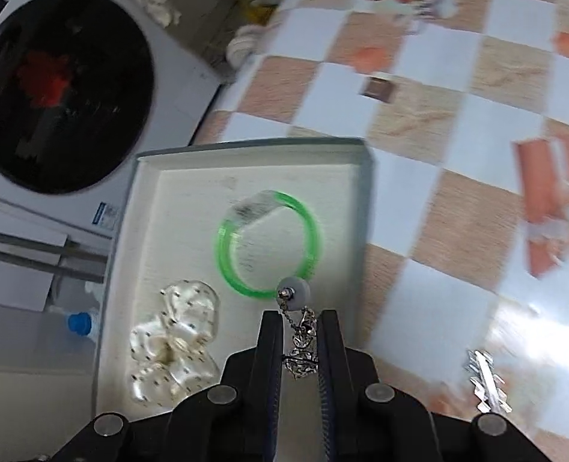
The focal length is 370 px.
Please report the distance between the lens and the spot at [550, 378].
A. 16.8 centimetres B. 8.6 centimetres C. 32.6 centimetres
A
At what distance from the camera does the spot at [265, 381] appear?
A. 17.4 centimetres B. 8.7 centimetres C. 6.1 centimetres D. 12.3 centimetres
B
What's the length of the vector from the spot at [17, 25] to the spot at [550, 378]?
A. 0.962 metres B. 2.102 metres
A
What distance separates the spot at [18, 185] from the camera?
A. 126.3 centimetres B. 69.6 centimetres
B
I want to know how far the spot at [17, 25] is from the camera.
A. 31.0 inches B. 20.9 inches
B
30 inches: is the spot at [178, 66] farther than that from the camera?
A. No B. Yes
B
